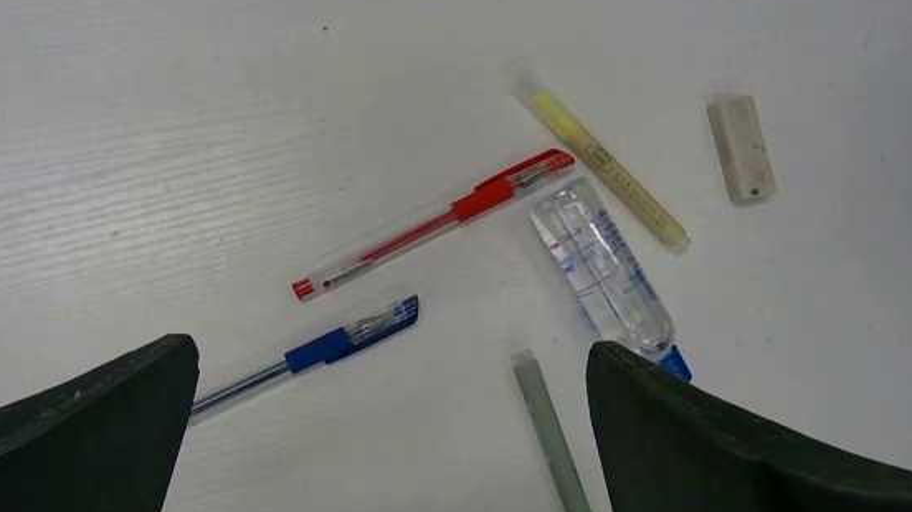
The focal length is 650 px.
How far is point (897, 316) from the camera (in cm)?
34.2
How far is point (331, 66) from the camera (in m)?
0.310
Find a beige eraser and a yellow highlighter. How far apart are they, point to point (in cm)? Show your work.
Beige eraser: at (741, 147), depth ~ 32.9 cm
Yellow highlighter: at (603, 167), depth ~ 31.9 cm
Difference across the image ~ 7.5 cm
Depth difference = 32.9 - 31.9 = 1.0 cm
Distance = sqrt(difference across the image**2 + depth difference**2) = sqrt(7.5**2 + 1.0**2) = 7.6 cm
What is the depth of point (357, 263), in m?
0.299
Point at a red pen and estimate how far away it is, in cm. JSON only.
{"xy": [433, 222], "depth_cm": 30.2}
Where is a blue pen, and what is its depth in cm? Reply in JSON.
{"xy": [327, 350], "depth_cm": 28.8}
